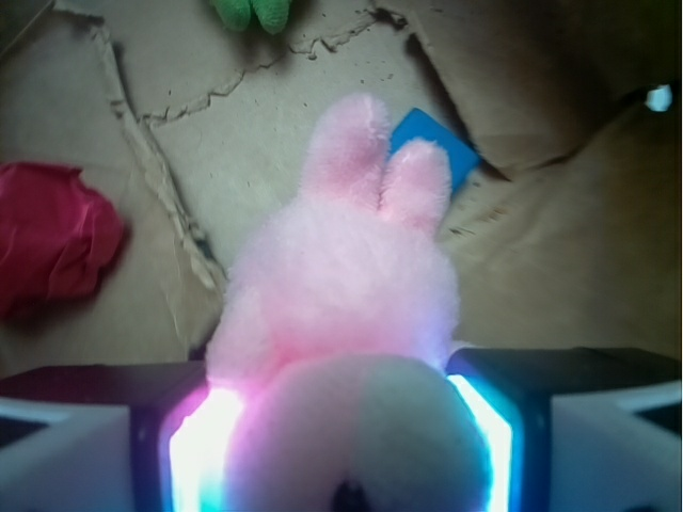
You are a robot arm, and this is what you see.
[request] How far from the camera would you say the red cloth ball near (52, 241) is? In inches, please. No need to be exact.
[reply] Approximately 4 inches.
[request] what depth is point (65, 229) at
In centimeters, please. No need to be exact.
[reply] Around 10 centimeters.
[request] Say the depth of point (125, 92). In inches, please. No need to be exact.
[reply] 5 inches from the camera.
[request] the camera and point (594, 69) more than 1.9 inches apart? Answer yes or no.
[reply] Yes.
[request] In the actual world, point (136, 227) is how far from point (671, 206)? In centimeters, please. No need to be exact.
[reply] That's roughly 20 centimeters.
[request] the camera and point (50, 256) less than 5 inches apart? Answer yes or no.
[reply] Yes.
